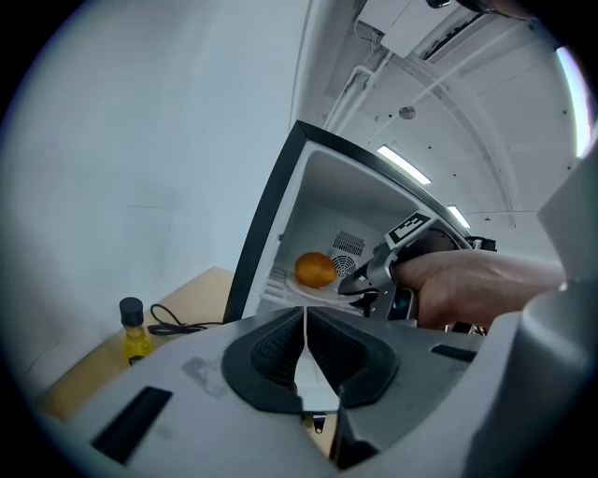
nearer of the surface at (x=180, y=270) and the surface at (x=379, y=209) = surface at (x=379, y=209)
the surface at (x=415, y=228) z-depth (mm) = 133
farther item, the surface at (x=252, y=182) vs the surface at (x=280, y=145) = surface at (x=280, y=145)
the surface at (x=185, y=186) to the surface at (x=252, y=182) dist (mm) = 683
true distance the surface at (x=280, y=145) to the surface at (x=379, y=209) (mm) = 1424
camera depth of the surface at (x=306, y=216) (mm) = 337
